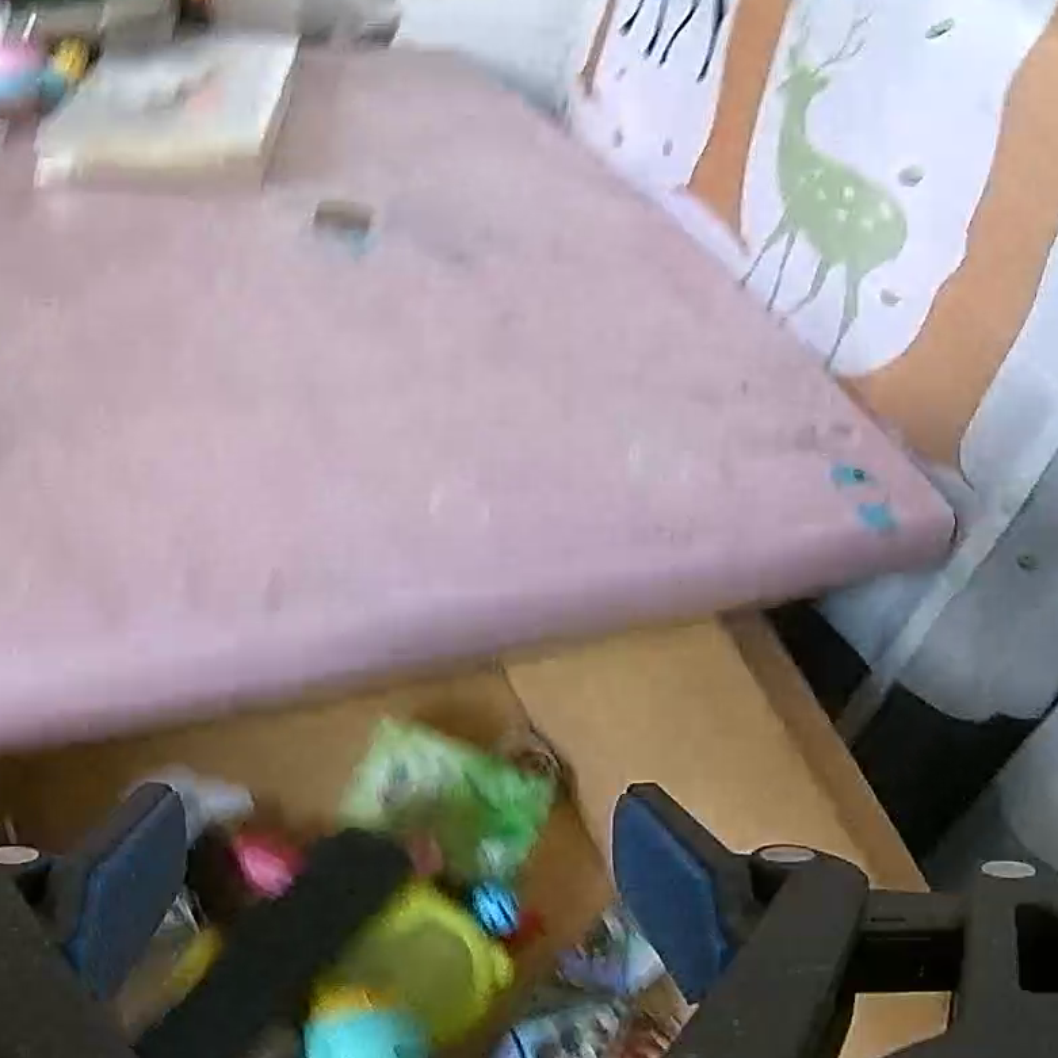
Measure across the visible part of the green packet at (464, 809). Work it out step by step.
Physical size ≈ 7.3 cm
Edges: (358, 760), (535, 843)
Size in pixels = sqrt((535 - 358)^2 + (843 - 760)^2) = 195 px
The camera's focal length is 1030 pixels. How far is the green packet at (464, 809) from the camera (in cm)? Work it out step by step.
Depth = focal length * physical size / size in pixels = 1030 * 7.3 / 195 = 38.6 cm
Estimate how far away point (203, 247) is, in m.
0.312
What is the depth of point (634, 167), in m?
0.411
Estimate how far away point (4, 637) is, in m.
0.194
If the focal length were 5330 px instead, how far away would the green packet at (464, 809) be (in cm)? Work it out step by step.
Depth = focal length * physical size / size in pixels = 5330 * 7.3 / 195 = 199.5 cm
